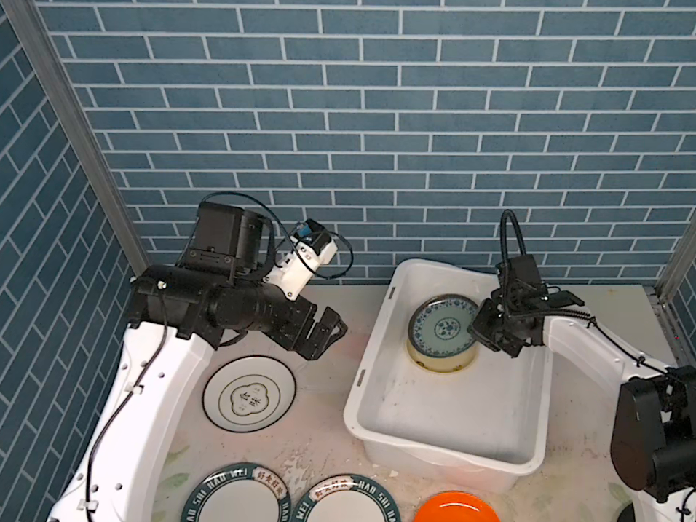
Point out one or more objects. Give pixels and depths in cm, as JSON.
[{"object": "white plate thin dark rim", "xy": [251, 392], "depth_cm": 104.8}, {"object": "white plastic bin", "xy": [473, 430], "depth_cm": 100.4}]
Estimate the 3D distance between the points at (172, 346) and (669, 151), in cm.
97.0
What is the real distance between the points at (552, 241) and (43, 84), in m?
0.991
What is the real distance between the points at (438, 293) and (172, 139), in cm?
58.3
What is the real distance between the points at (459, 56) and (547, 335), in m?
0.488
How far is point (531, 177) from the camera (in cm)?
104.8
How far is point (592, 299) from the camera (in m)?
1.244
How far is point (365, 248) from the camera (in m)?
1.180
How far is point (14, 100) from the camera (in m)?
0.807
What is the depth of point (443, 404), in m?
1.042
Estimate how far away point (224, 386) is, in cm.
104.8
